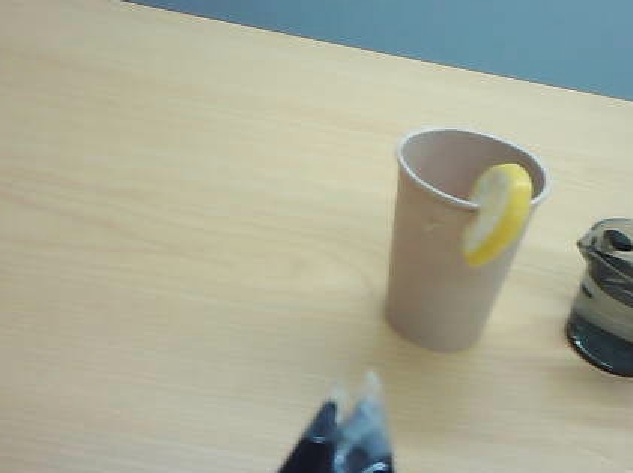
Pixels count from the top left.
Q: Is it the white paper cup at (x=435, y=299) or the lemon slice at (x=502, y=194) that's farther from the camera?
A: The white paper cup.
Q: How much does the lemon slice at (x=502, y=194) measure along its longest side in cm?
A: 4.1 centimeters.
